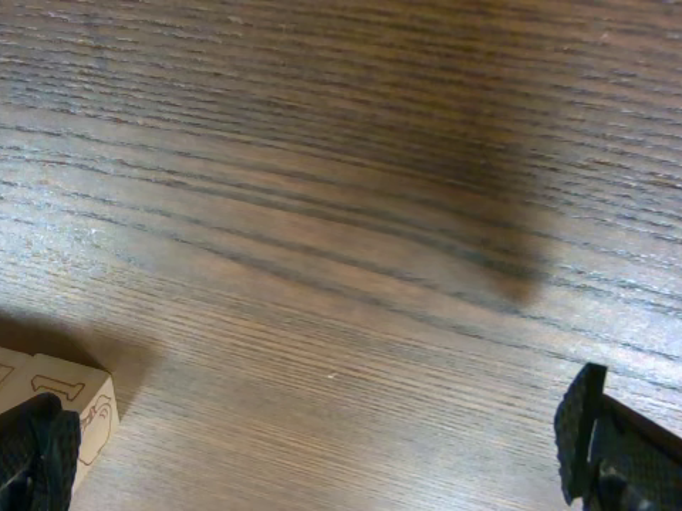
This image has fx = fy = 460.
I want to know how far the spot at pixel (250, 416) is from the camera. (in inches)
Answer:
approx. 6.1 inches
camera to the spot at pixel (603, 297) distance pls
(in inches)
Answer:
approx. 4.4 inches
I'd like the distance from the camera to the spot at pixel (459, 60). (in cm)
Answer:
approx. 8.8 centimetres
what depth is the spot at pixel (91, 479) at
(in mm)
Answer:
approx. 197 millimetres
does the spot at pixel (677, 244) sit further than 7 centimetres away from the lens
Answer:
yes
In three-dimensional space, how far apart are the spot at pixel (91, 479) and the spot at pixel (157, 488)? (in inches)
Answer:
approx. 1.3 inches
